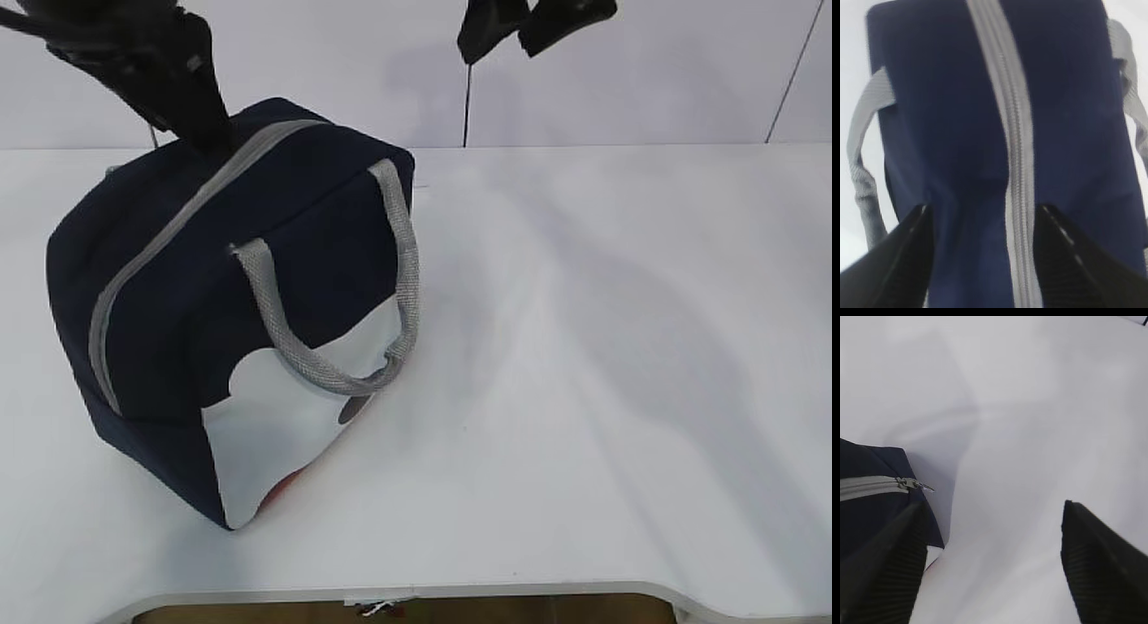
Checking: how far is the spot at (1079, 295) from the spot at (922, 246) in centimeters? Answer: 4.9 cm
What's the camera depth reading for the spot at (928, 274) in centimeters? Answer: 11.2 cm
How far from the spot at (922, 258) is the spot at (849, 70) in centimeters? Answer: 31.5 cm
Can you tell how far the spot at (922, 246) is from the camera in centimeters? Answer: 10.1 cm
